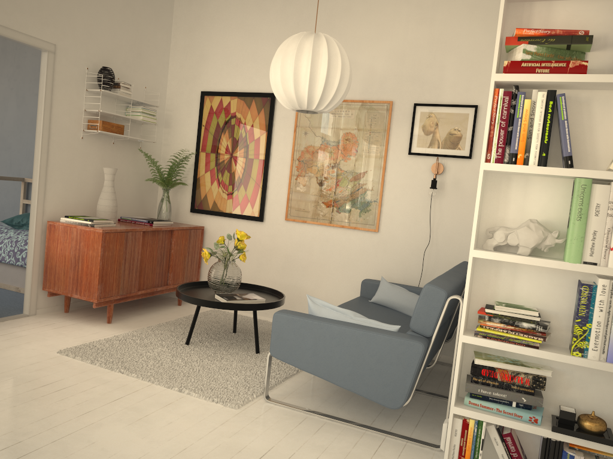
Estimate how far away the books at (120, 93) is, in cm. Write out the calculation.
Edge pixels: (110, 91), (132, 96)
Actual span ≈ 18.2 cm
Apparent span = sqrt((132 - 110)^2 + (96 - 91)^2) = 23 px
Focal length ≈ 530 px
Depth = focal length * actual span / apparent span = 530 * 18.2 / 23 = 419.4 cm
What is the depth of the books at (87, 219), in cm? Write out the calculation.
Edge pixels: (64, 216), (114, 222)
Actual span ≈ 37.8 cm
Apparent span = sqrt((114 - 64)^2 + (222 - 216)^2) = 50 px
Depth = focal length * actual span / apparent span = 530 * 37.8 / 50 = 400.7 cm
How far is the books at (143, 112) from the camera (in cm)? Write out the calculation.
Edge pixels: (125, 112), (156, 113)
Actual span ≈ 28.0 cm
Apparent span = sqrt((156 - 125)^2 + (113 - 112)^2) = 31 px
Depth = focal length * actual span / apparent span = 530 * 28.0 / 31 = 478.7 cm
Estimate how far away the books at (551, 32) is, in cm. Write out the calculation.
Edge pixels: (514, 32), (589, 32)
Actual span ≈ 30.4 cm
Apparent span = 589 - 514 = 75 px
Depth = focal length * actual span / apparent span = 530 * 30.4 / 75 = 214.8 cm
